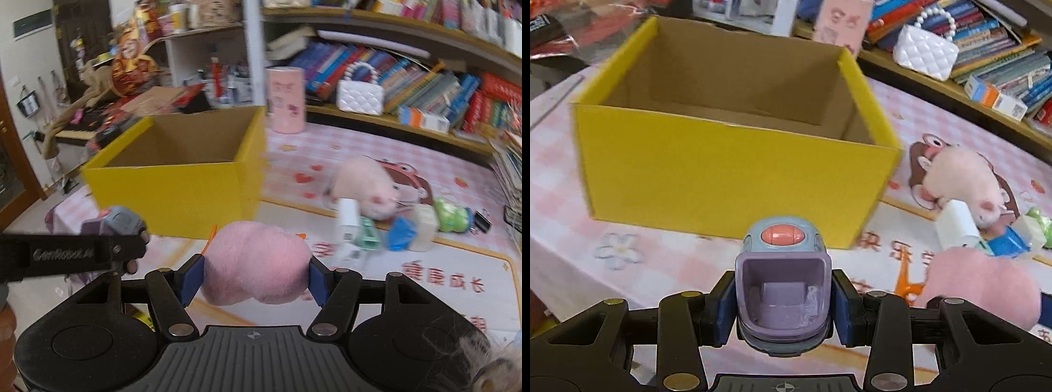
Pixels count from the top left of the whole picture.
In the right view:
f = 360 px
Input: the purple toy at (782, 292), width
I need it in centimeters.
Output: 3.2 cm
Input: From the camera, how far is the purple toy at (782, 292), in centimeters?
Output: 12.4 cm
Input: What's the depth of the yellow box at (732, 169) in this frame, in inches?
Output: 9.9 in
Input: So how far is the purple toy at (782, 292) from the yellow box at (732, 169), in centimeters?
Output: 14.2 cm
